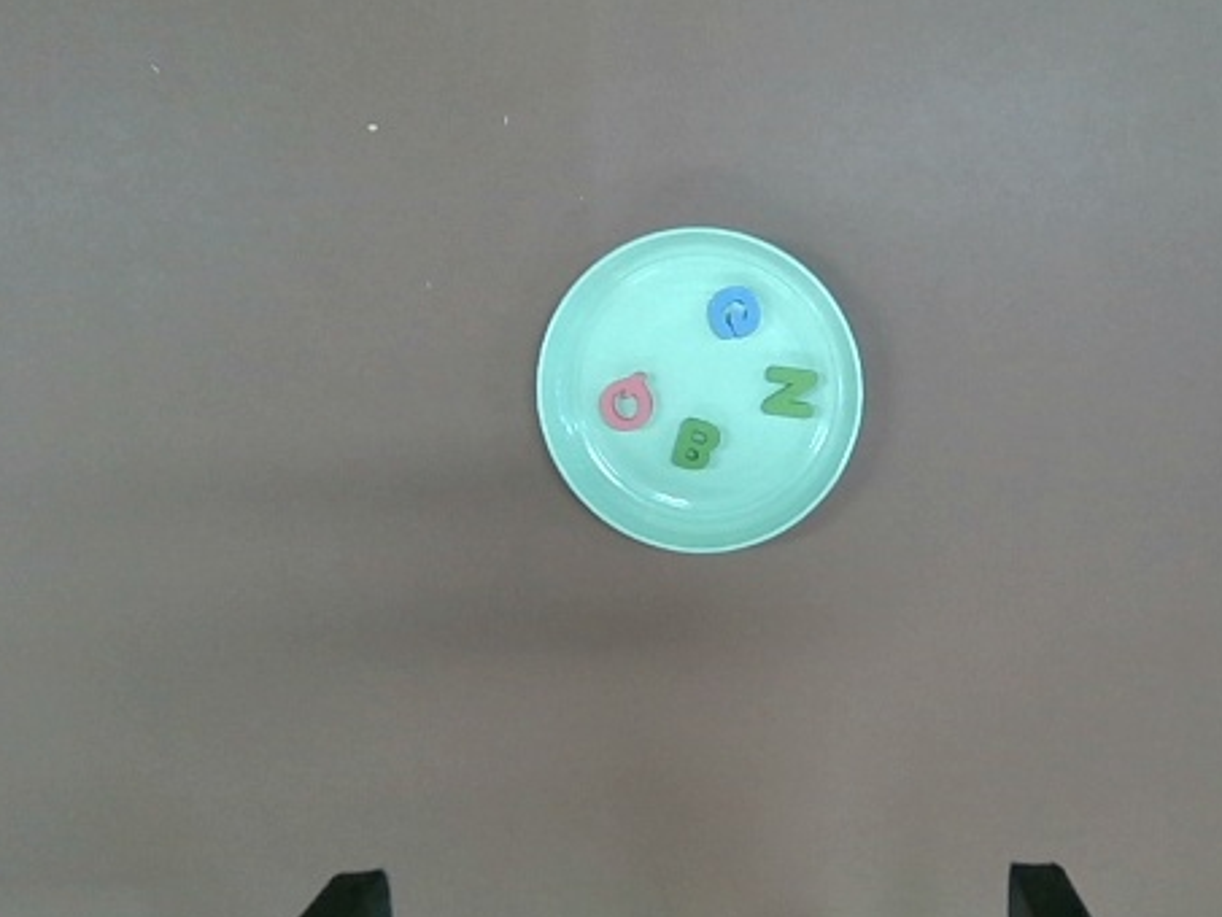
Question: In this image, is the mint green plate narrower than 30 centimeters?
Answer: Yes.

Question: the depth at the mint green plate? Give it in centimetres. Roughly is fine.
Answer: ~66 centimeters.

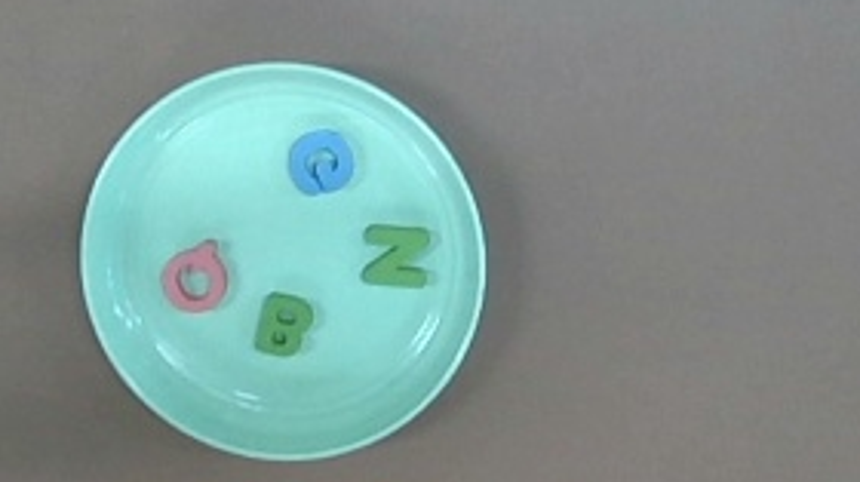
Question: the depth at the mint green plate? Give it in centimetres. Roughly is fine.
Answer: ~60 centimeters.

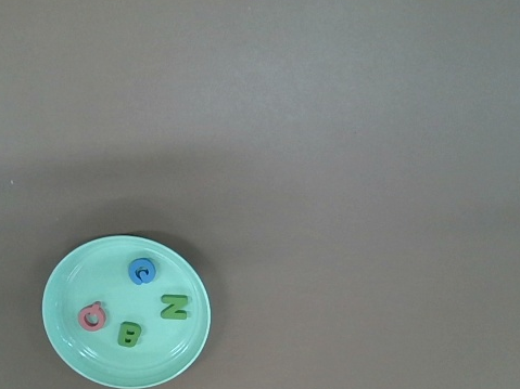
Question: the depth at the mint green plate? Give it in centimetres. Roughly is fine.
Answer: ~50 centimeters.

